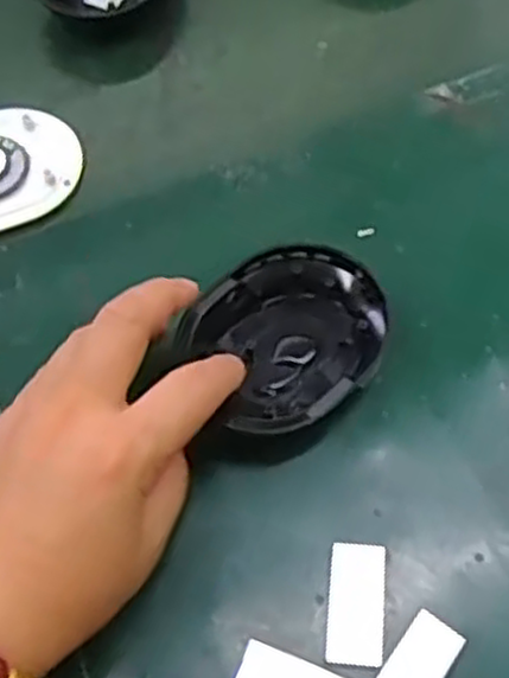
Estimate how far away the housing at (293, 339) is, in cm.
35.8
